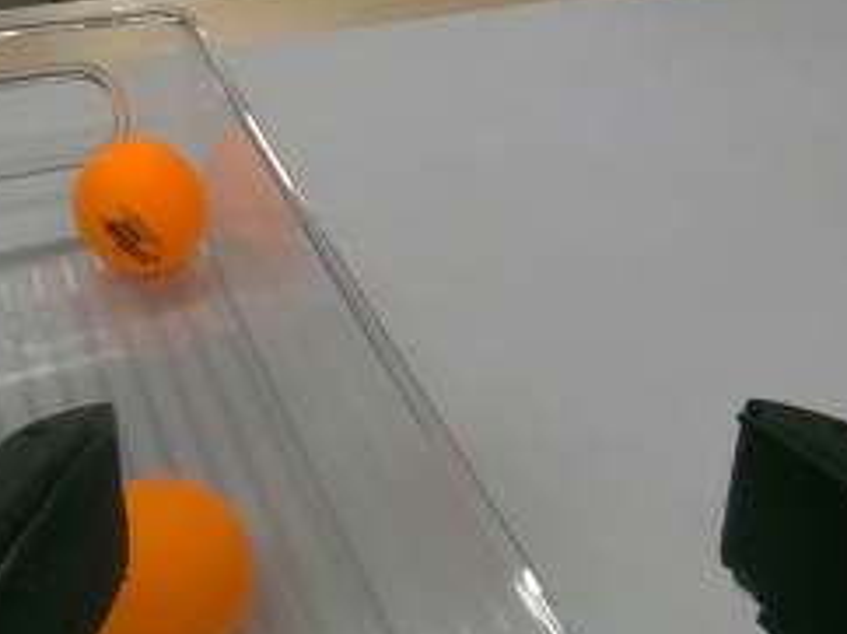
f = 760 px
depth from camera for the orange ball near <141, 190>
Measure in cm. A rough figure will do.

22

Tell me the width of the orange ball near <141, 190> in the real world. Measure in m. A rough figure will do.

0.04

